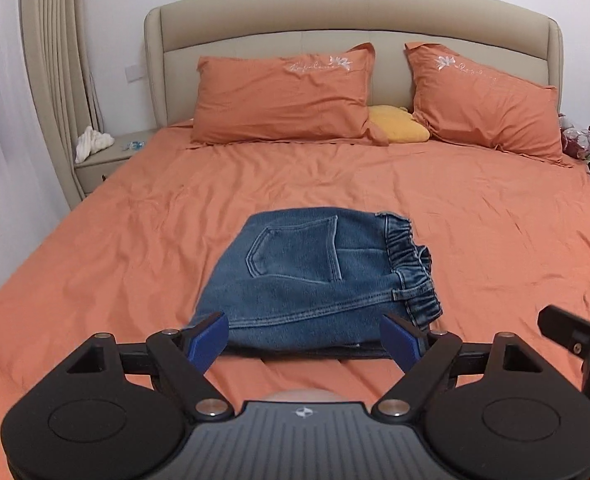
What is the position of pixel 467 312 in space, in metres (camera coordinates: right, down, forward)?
(0.245, 0.104, 0.382)

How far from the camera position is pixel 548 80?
914mm

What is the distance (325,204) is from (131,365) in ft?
1.92

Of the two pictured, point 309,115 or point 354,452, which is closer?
point 354,452

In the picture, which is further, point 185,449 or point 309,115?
point 309,115

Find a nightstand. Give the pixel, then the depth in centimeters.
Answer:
(107, 154), 122.6 centimeters

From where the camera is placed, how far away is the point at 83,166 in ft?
3.92

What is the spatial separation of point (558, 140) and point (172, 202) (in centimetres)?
132.6

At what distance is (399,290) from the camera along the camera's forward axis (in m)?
0.32

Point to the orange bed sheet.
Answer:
[136, 236]

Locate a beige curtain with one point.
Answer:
(53,48)

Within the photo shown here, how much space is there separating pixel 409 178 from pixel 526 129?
605 millimetres

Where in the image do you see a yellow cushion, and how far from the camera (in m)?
[398,129], 0.925 m

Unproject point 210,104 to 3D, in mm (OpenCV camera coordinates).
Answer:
(-303, -475, 984)

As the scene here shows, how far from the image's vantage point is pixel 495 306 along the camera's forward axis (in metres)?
0.38

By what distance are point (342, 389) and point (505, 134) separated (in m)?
1.03

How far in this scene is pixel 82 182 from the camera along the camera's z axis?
1.24 m

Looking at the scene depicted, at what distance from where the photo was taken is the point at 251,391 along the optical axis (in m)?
0.32

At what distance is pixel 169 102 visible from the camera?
1.22 metres

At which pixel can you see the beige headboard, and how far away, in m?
[344, 11], 0.936 m

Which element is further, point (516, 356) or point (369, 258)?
point (369, 258)

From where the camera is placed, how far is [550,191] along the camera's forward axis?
2.138ft
